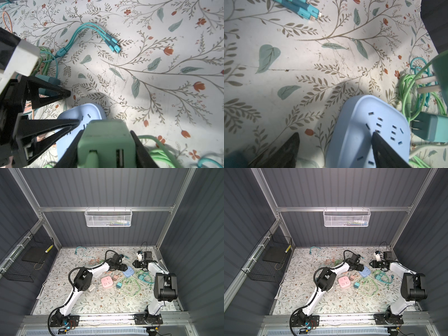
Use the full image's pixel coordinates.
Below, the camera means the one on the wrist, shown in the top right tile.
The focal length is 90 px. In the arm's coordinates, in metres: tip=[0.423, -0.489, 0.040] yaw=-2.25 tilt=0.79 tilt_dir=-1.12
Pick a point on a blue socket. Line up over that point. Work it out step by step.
Blue socket: at (367, 131)
Spot straight below the gripper: (327, 133)
Offset right in the picture ≈ 0.034 m
Offset up in the picture ≈ 0.006 m
Picture right, in the arm's axes = (cos(yaw), sin(yaw)) = (cos(-2.25), sin(-2.25)) = (-0.628, -0.778)
Picture up, in the arm's axes = (-sin(yaw), cos(yaw)) = (0.778, -0.628)
Move = offset right · picture right + offset up · picture up = 0.034 · (-0.628, -0.778) + 0.006 · (0.778, -0.628) = (-0.017, -0.030) m
Target = tip + move = (0.423, -0.489) + (-0.017, -0.030) = (0.406, -0.519) m
Length of the move = √((-0.017)² + (-0.030)²) = 0.034 m
Lined up to begin with (within 0.02 m)? 0.034 ≥ 0.02, so no
